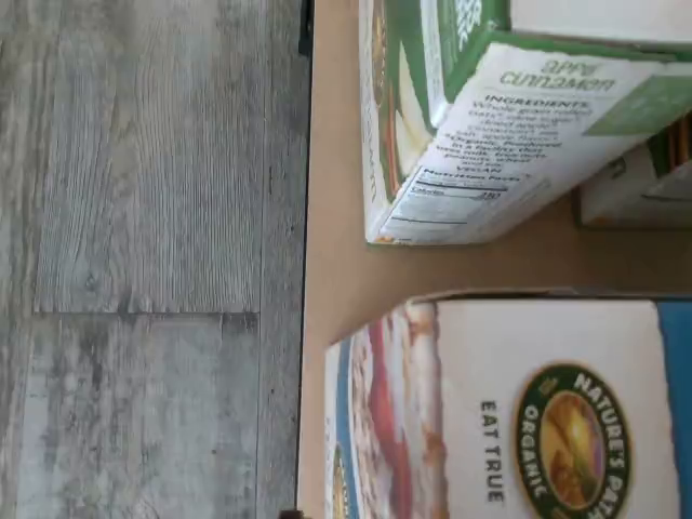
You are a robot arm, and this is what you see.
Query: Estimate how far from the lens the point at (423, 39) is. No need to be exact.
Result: Depth: 18 cm.
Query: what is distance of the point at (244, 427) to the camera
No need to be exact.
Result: Close to 38 cm.
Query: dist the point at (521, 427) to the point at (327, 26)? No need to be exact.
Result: Best guess: 28 cm.
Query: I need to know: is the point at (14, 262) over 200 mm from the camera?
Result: Yes
